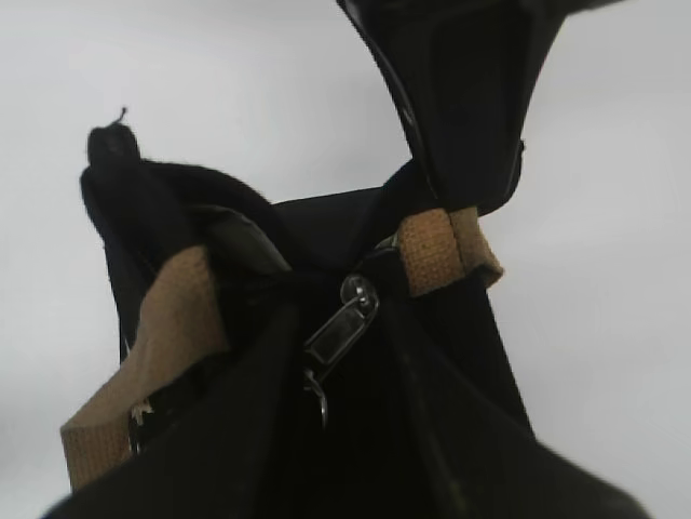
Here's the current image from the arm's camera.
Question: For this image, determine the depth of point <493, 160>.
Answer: 12.2 cm

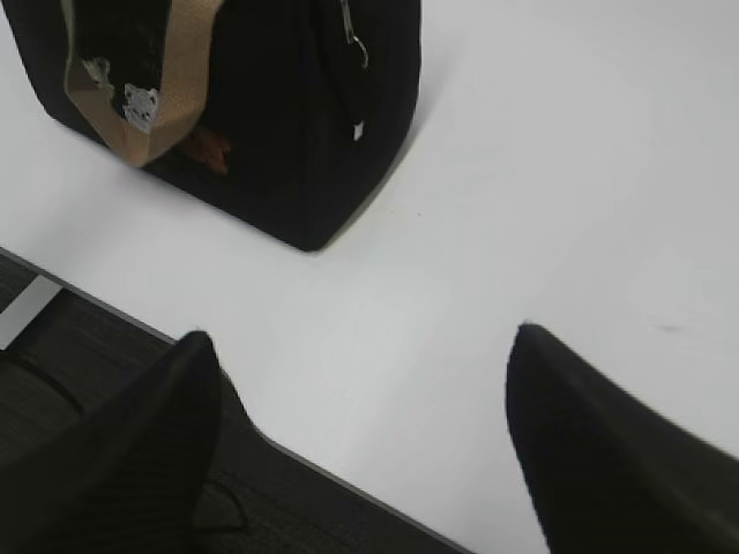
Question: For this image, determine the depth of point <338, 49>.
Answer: 33.1 cm

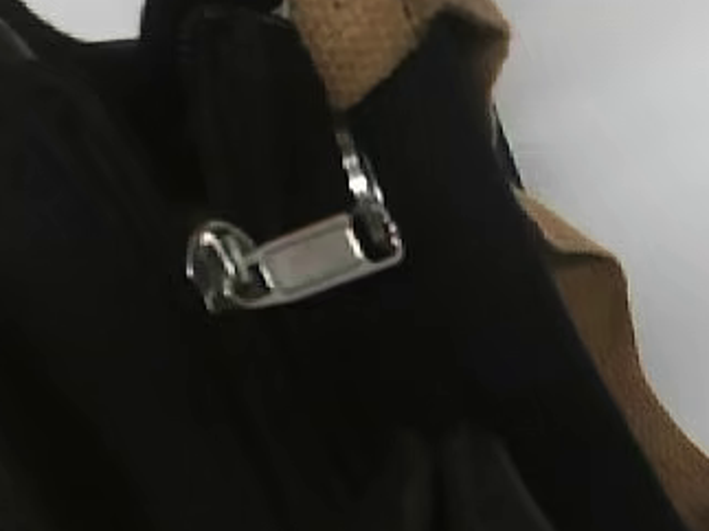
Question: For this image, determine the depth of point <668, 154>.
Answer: 32.1 cm

